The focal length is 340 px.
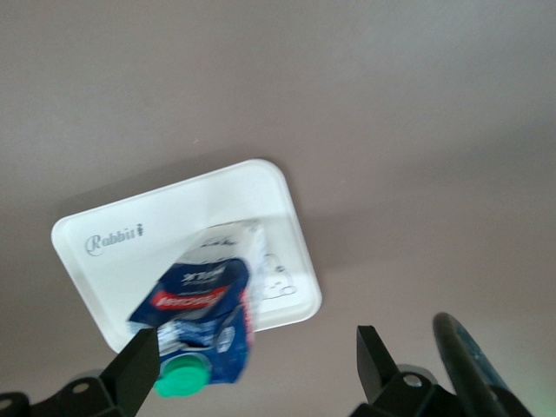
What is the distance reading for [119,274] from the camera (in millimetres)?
437

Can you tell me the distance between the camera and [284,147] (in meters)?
0.38

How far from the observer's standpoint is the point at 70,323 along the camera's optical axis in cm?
47.1

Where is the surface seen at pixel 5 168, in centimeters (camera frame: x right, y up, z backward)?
(-33.7, 5.0, -40.8)

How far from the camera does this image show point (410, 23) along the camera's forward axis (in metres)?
0.33

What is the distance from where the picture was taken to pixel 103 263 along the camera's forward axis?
0.43m

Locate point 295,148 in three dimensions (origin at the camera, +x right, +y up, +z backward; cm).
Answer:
(1.8, 7.0, -38.0)

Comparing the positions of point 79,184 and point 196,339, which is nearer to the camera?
point 196,339

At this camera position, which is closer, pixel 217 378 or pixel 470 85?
pixel 217 378

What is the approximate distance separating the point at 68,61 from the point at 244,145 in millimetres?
213

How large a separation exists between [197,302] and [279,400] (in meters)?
0.36

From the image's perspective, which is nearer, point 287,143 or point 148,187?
point 287,143

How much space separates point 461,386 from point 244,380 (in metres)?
0.45

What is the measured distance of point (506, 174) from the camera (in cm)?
37.4

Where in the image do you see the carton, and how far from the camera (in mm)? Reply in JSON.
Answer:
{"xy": [200, 314], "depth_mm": 203}

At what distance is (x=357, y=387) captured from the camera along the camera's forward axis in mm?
482

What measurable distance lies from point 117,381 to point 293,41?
1.103ft

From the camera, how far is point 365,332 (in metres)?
0.14
